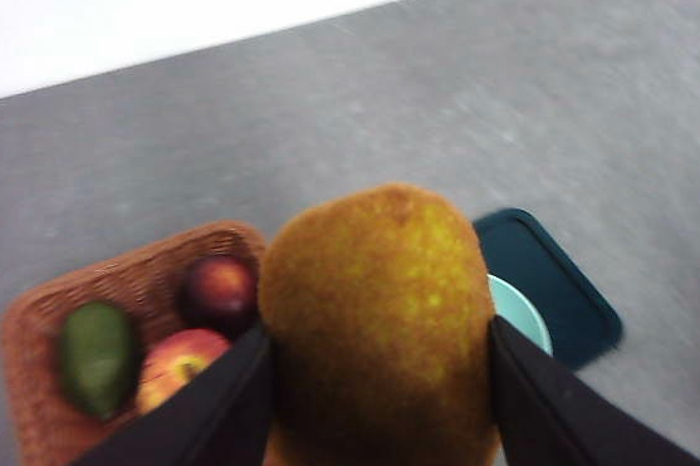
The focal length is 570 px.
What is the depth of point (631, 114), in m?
0.70
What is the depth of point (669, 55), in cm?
77.5
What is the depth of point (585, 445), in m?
0.07
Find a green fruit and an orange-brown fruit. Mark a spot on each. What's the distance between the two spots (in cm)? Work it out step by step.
Green fruit: pixel (96, 353), depth ≈ 39.6 cm
Orange-brown fruit: pixel (378, 330), depth ≈ 10.2 cm
Offset in the image plane ≈ 21.5 cm
Depth offset = 39.6 - 10.2 = 29.4 cm
Straight-line distance = sqrt(offset in the image plane^2 + depth offset^2) = sqrt(21.5^2 + 29.4^2) = 36.4 cm
